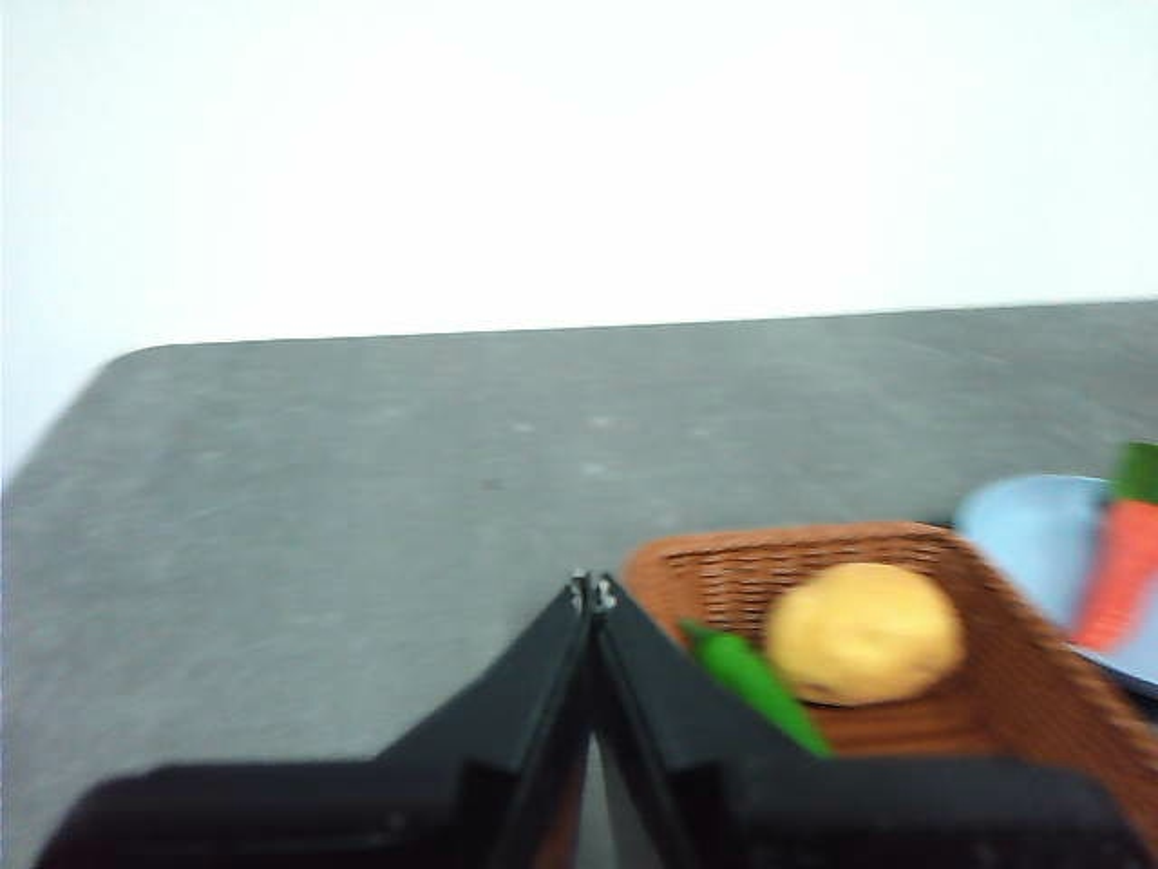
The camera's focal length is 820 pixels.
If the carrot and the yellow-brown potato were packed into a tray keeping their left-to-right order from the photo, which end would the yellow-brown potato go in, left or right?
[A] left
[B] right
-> [A] left
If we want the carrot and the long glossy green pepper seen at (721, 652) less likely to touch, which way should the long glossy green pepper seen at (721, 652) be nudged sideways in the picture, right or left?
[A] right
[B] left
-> [B] left
